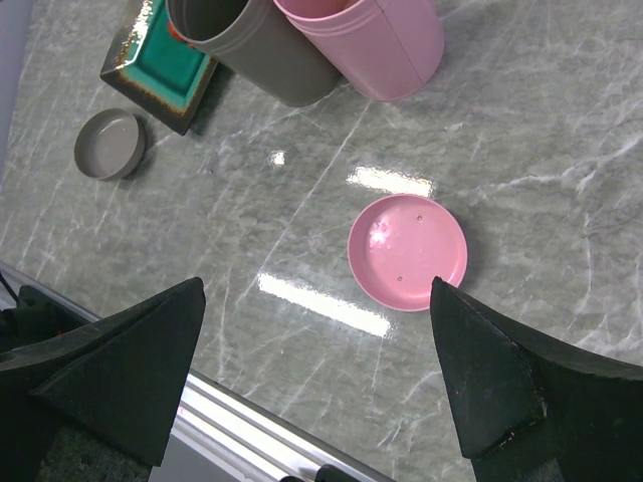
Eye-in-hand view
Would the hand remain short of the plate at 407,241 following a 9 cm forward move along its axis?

Yep.

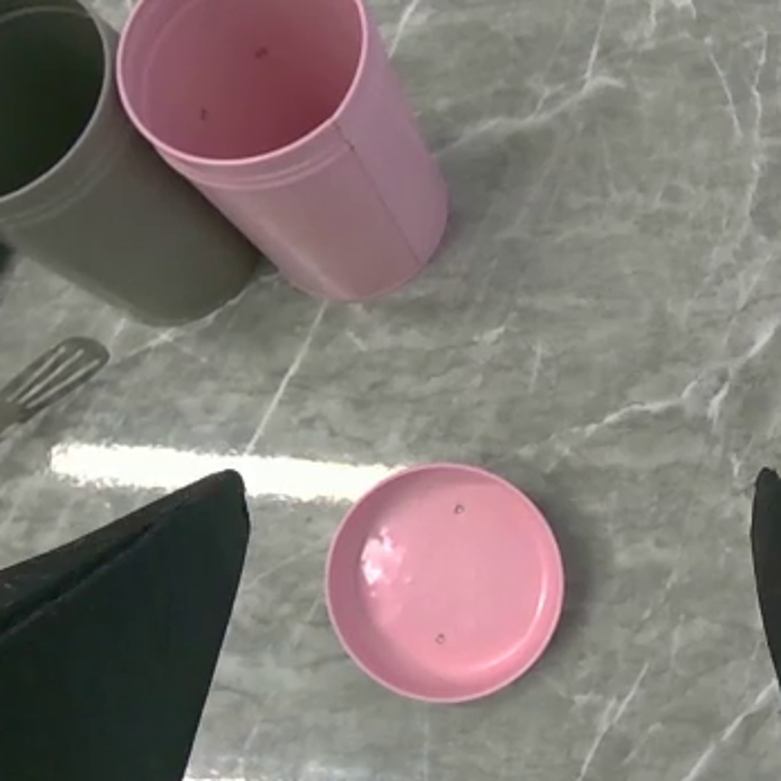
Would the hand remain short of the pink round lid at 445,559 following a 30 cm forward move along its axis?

Nope.

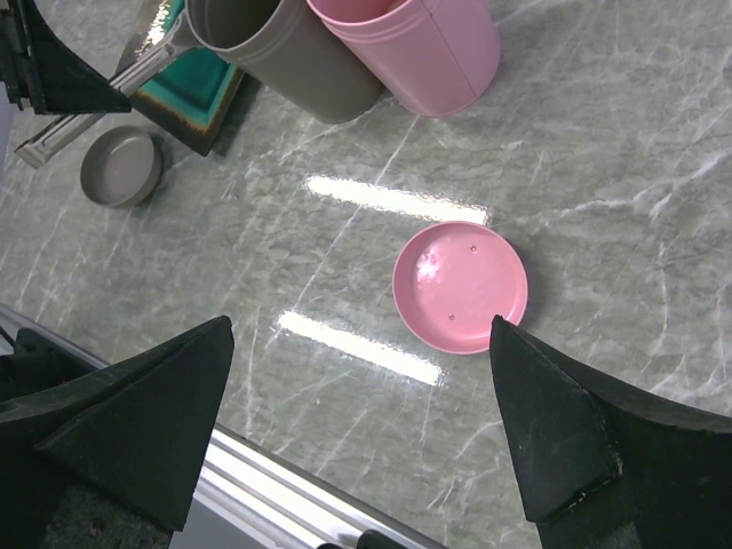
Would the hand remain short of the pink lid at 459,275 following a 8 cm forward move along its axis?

Yep.

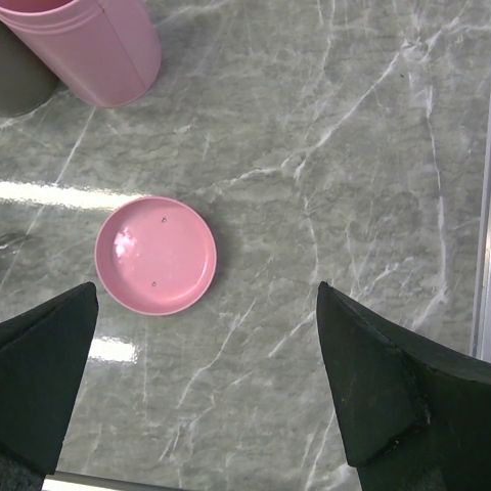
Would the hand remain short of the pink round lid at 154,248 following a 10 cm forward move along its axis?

Yep.

